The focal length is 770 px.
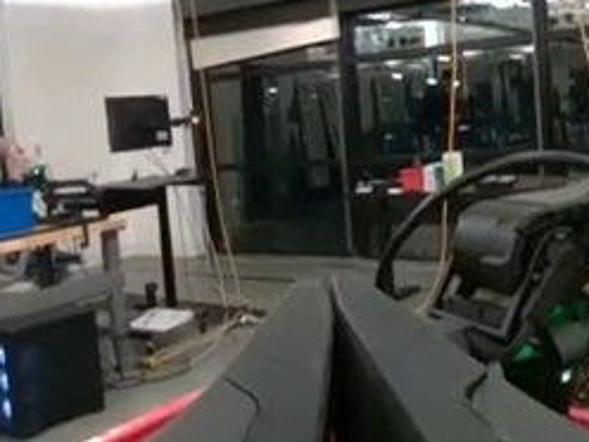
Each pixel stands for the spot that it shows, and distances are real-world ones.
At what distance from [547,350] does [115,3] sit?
606.9 cm

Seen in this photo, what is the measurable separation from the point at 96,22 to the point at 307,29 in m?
1.68

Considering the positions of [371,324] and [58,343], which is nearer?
[371,324]

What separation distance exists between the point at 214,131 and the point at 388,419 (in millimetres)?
6214

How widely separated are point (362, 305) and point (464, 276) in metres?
0.43

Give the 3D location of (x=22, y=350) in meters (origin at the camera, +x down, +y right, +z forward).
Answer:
(0.596, -1.262, 3.538)

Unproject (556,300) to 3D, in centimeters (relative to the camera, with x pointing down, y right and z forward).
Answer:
(4.6, 15.3, 45.8)

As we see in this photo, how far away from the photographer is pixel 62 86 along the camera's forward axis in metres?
5.82

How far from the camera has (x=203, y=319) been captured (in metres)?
5.09

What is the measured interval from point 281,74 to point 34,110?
1.90m

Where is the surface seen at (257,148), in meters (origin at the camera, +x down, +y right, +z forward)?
(-0.578, -0.299, 6.064)

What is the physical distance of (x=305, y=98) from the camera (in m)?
5.86

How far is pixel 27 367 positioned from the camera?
3.56 meters

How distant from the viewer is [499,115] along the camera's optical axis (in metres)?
5.26

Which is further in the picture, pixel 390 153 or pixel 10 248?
pixel 390 153

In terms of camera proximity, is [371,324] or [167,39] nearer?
[371,324]

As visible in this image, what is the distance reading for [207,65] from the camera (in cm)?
616.1

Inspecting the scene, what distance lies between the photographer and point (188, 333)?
4803 mm

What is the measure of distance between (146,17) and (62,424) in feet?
11.91

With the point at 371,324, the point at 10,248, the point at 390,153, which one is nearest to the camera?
the point at 371,324

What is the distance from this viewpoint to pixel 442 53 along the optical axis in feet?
17.84

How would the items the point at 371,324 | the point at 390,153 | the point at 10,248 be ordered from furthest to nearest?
the point at 390,153 > the point at 10,248 > the point at 371,324

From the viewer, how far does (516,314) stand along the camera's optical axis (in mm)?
458
